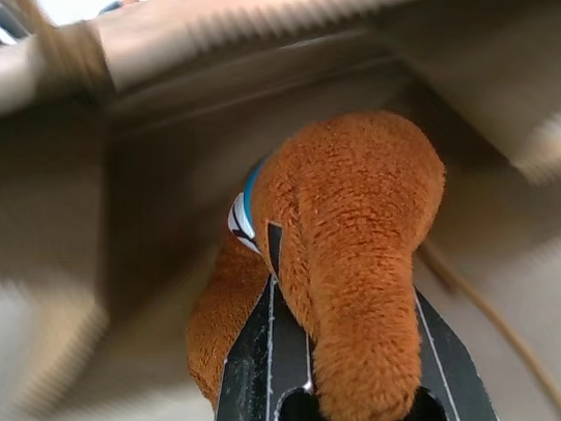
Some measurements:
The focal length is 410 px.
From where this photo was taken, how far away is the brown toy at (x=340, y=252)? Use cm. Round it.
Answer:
The camera is 6 cm from the brown toy at (x=340, y=252).
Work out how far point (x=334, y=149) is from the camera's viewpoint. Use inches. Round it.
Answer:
Maybe 3 in.
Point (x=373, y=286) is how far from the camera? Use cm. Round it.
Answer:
Roughly 6 cm from the viewpoint.
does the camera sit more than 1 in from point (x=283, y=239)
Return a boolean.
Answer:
True
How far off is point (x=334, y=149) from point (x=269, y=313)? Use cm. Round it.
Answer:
~3 cm
